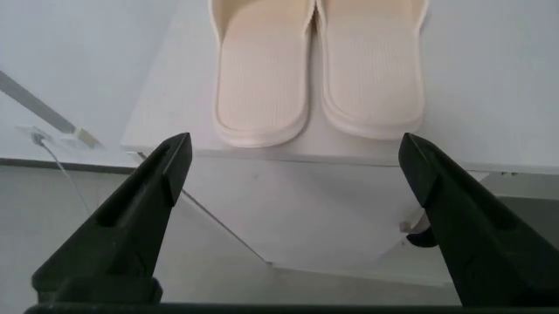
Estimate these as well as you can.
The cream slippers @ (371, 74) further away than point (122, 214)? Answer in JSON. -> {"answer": true}
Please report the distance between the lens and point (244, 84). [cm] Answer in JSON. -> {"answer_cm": 25.0}
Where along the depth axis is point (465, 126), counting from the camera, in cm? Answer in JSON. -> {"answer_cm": 23.3}
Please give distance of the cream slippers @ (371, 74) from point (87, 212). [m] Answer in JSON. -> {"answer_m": 1.248}
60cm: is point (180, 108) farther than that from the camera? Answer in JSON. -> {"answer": false}
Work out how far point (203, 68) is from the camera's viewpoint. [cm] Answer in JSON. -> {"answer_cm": 28.1}
